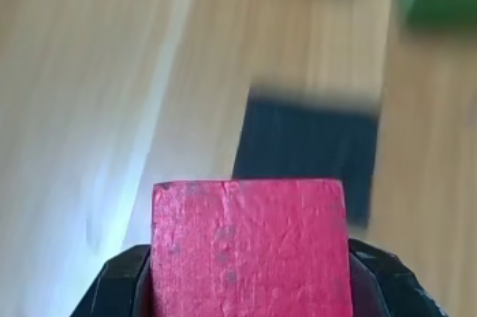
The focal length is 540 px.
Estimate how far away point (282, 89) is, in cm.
20.3
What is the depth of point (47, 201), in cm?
18.7
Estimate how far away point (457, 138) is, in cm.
19.4
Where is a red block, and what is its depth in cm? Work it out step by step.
Pixel: (250, 276)
Opposite edges: (152, 281), (349, 276)
Size in pixels = sqrt((349 - 152)^2 + (281 - 276)^2) = 197 px
Actual size: about 4.1 cm
Distance from the camera = focal length * actual size / size in pixels = 540 * 4.1 / 197 = 11.2 cm
